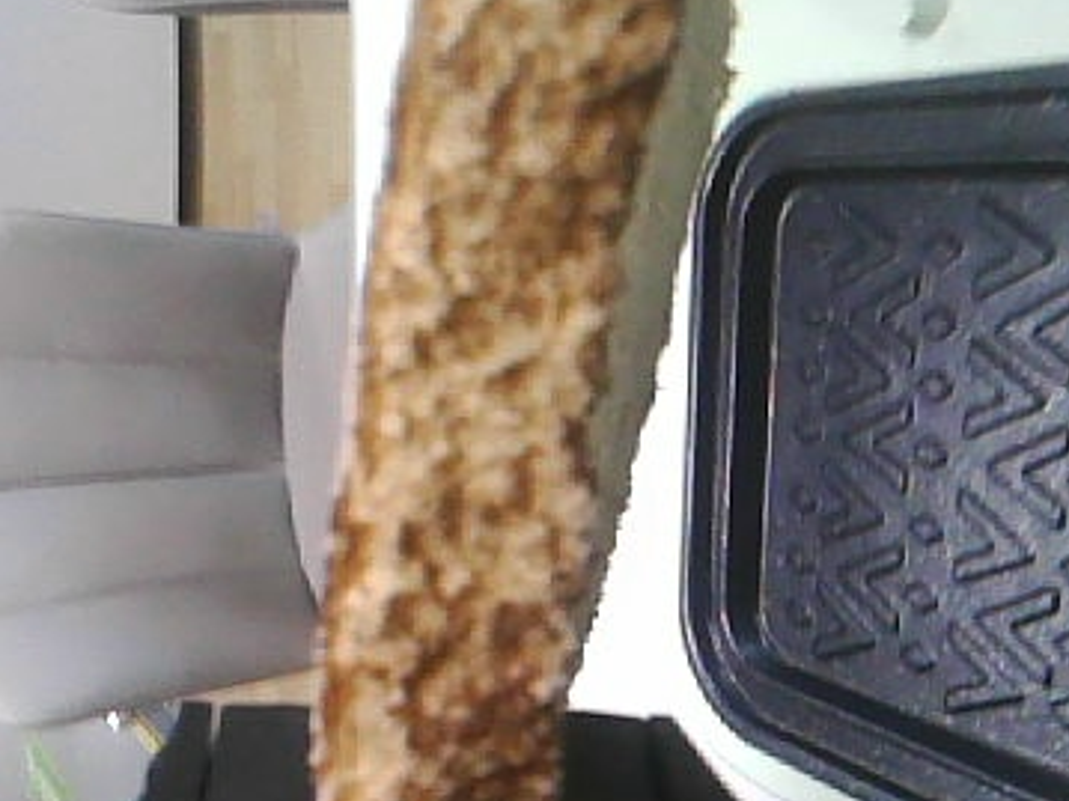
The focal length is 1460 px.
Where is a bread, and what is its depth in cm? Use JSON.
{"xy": [531, 209], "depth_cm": 7.7}
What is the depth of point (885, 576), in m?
0.284
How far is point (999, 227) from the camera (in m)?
0.249
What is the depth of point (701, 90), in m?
0.083
